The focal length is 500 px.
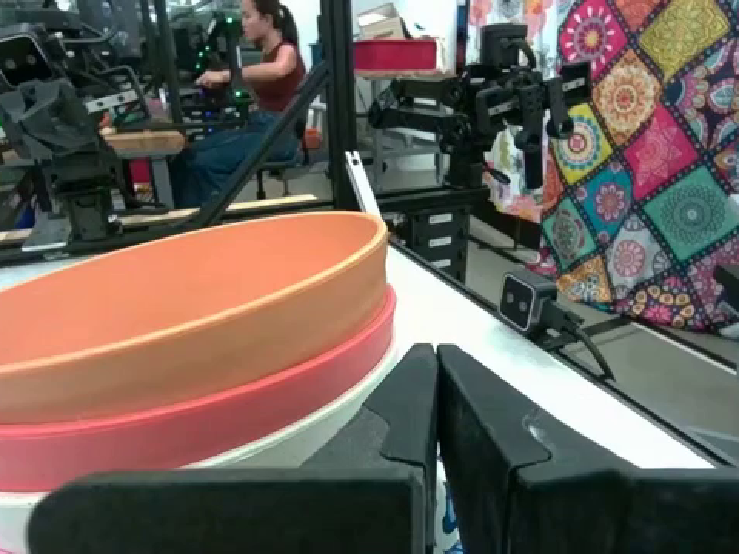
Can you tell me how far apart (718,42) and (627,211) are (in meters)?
0.71

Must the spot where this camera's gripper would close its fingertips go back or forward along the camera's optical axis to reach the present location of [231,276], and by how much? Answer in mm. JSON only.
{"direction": "forward", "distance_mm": 139}

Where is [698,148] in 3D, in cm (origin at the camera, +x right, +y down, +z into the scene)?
(127.9, -50.0, 188.3)

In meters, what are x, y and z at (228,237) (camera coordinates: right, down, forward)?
(-0.069, -0.019, 0.248)

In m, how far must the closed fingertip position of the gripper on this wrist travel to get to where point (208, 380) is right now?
0.06

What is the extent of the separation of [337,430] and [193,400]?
0.143 feet

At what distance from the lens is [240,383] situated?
0.428 ft

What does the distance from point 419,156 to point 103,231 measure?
3.58 meters

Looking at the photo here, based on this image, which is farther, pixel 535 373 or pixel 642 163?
pixel 642 163

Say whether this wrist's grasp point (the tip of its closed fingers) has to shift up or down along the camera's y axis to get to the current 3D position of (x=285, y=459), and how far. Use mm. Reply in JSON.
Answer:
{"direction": "down", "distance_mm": 30}

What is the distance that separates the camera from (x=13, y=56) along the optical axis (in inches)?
19.81

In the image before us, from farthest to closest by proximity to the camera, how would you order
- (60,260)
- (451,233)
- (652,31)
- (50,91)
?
(652,31)
(451,233)
(60,260)
(50,91)

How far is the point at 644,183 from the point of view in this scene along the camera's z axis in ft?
6.86

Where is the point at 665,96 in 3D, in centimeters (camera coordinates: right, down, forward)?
(119.1, -72.7, 195.1)

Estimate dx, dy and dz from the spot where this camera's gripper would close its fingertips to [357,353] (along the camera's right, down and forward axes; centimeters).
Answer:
(-1.8, 0.3, 4.4)

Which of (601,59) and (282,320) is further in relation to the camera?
(601,59)

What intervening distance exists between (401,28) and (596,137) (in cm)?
162.0

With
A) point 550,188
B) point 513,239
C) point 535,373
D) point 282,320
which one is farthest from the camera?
point 513,239

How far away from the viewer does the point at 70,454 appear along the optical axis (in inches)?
4.65

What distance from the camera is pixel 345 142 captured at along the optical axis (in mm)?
776

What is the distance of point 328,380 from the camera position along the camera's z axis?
14.4 centimetres

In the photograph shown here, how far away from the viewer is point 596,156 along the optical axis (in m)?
2.27

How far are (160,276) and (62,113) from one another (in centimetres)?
37.8

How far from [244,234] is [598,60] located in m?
2.40

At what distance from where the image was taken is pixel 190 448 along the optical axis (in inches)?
4.94

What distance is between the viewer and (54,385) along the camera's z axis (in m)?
0.11

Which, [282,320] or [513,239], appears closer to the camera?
[282,320]
